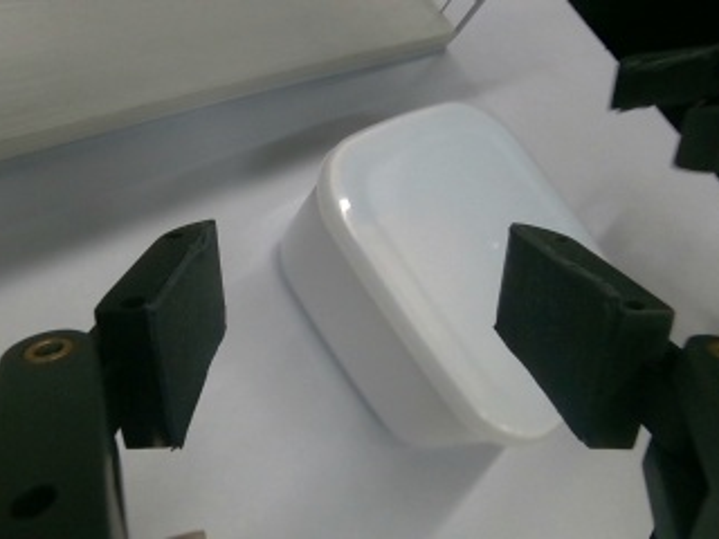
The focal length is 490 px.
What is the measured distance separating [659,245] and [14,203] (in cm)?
41.5

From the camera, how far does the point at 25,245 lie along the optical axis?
168mm

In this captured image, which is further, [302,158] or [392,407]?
[302,158]

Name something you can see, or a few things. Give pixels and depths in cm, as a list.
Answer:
- tub (439, 270): 17.1 cm

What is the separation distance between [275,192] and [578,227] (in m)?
0.140

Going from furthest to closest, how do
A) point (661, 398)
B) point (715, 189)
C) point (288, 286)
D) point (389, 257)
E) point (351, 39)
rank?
point (715, 189), point (351, 39), point (288, 286), point (389, 257), point (661, 398)

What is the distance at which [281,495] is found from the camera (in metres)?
0.176

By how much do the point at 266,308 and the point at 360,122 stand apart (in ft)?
0.433

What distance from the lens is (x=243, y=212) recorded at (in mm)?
218

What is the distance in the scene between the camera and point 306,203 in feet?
0.614

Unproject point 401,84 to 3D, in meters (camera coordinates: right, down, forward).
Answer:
(0.026, -0.118, 0.311)

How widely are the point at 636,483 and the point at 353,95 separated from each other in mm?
265

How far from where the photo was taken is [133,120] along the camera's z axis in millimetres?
209

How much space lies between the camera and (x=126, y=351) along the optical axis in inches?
2.75

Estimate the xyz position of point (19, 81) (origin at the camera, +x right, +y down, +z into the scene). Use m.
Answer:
(-0.138, -0.076, 0.188)

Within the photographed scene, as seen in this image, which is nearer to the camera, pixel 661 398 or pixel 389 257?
pixel 661 398

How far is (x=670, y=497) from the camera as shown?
2.64 inches

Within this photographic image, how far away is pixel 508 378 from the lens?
0.165m
